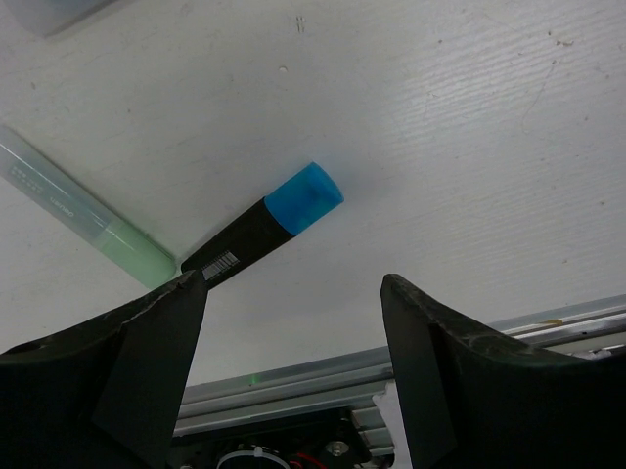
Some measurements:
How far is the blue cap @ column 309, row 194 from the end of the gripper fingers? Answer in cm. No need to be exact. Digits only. 6
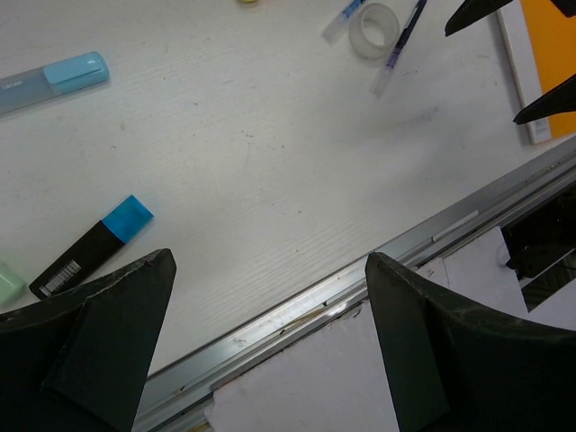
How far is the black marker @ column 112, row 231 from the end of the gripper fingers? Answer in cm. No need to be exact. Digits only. 19
